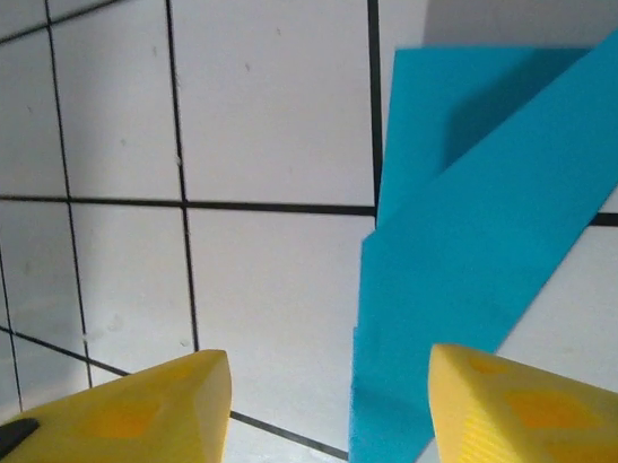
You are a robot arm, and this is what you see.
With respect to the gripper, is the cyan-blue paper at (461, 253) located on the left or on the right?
right
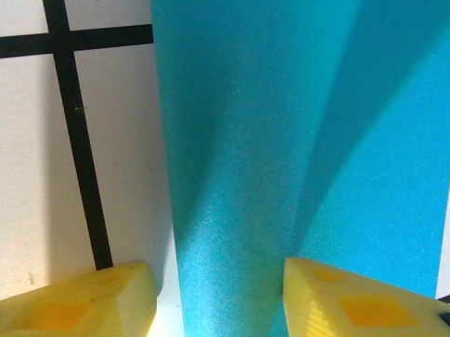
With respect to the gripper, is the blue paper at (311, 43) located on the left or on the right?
right
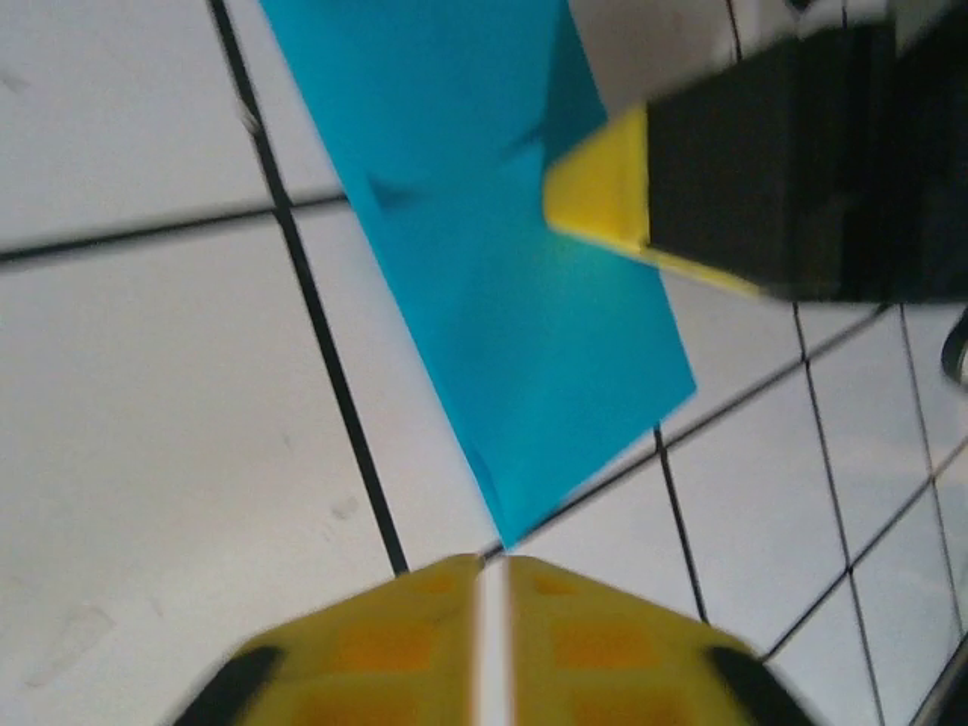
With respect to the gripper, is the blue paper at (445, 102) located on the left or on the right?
left
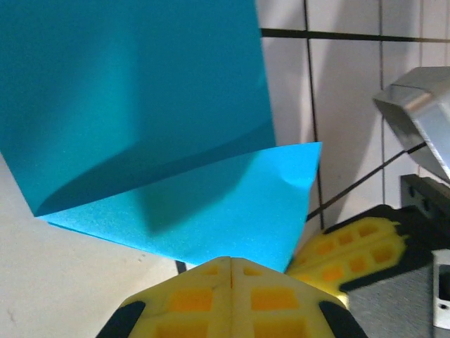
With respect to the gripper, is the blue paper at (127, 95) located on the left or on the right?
left
